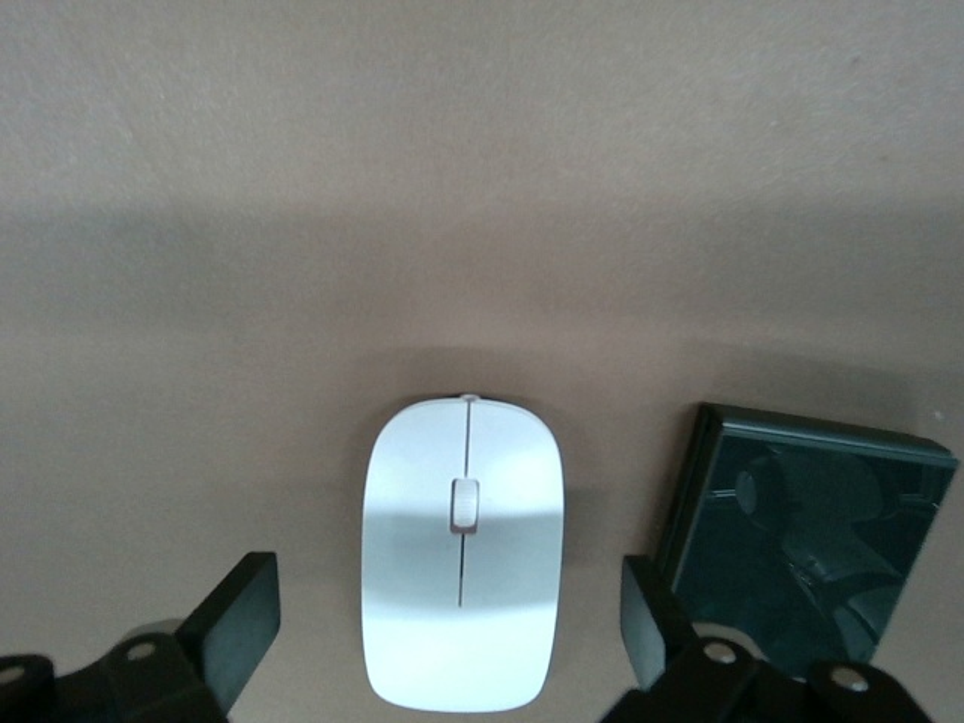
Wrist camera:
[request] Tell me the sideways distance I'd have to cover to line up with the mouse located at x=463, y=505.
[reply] 4mm to the right, approximately.
